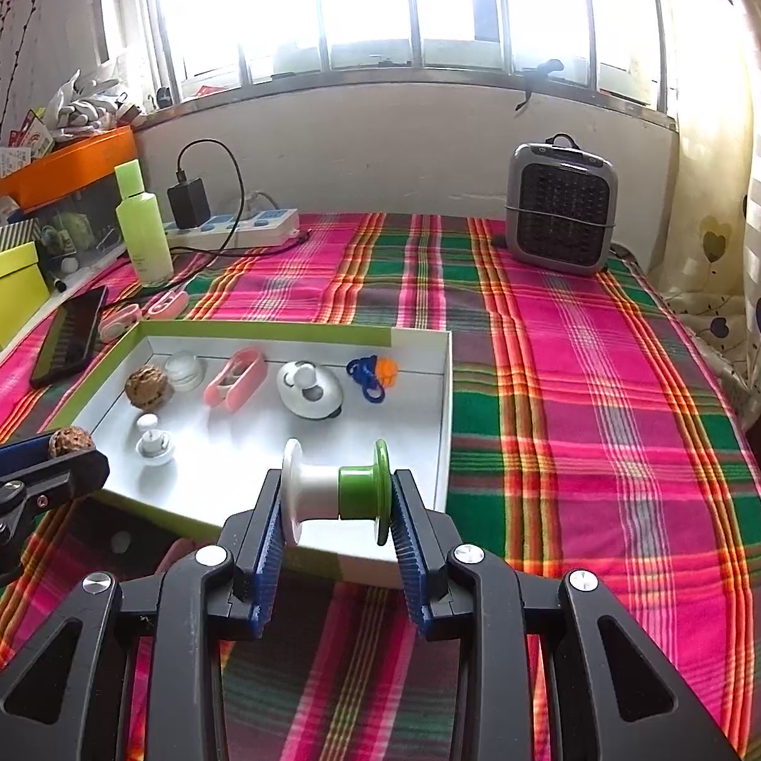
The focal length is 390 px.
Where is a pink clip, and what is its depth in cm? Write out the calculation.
Location: (244, 369)
Endpoints: (216, 405), (261, 352)
Size in pixels = √((261 - 216)² + (405 - 352)²) = 70 px
Actual size ≈ 4.6 cm
Depth = focal length × actual size / size in pixels = 390 × 4.6 / 70 = 25.6 cm
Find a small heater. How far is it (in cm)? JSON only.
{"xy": [562, 191], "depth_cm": 29.3}
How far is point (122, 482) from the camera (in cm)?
21.0
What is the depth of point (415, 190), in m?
0.54
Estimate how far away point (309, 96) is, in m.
0.48
